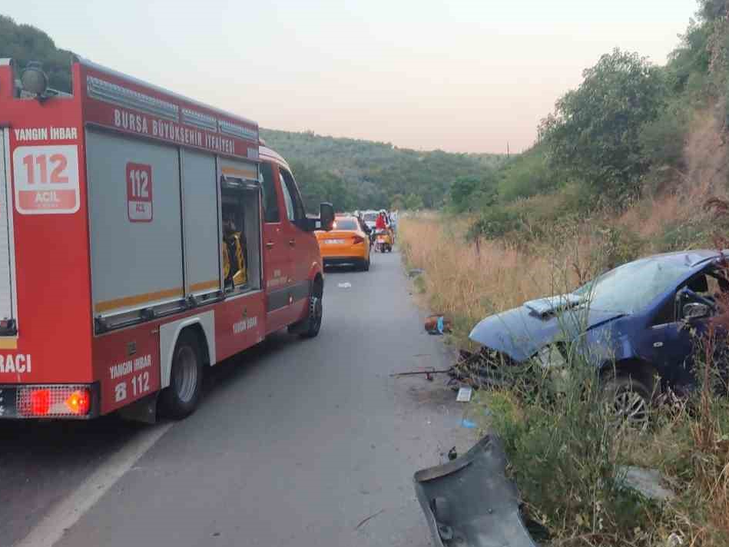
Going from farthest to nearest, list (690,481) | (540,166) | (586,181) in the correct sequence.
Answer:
(540,166) → (586,181) → (690,481)

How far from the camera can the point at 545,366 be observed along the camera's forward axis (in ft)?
15.7

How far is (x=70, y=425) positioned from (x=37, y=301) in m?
1.77

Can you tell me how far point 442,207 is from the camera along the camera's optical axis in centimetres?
6202

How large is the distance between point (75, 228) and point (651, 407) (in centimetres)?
424

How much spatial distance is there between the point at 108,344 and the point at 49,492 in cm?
106

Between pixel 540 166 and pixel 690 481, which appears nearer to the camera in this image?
pixel 690 481

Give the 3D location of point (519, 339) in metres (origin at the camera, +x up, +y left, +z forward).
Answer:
(-0.52, -1.23, 6.35)

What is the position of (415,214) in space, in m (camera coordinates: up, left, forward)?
(4.50, -4.00, 62.24)

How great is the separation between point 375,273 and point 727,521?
20706mm

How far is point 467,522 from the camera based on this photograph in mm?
4339

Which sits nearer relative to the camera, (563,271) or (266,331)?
(563,271)

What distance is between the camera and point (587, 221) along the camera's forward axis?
1561 centimetres

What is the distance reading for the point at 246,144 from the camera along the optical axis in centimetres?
901

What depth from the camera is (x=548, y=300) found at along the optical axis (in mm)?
6749

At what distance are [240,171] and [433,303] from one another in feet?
19.8

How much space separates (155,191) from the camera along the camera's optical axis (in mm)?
6877

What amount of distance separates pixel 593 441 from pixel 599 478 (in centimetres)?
20

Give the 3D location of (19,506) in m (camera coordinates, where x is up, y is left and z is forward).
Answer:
(-1.43, 2.09, 5.18)

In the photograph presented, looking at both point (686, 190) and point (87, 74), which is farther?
point (686, 190)

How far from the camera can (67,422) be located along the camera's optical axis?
23.8 feet

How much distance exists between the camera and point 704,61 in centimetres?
2495

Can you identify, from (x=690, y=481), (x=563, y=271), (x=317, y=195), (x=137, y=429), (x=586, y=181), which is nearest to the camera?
(x=690, y=481)
